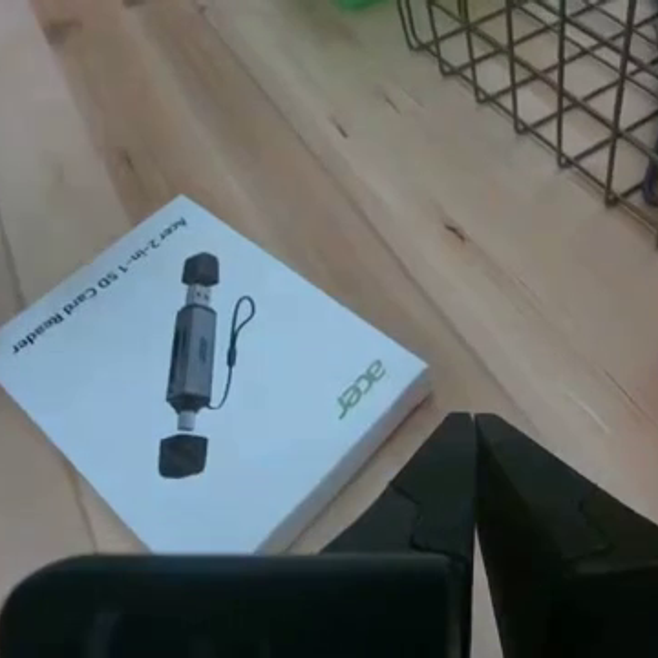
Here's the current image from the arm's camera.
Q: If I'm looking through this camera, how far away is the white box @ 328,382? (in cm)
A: 17.0 centimeters
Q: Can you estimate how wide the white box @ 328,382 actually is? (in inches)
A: 3.3 inches
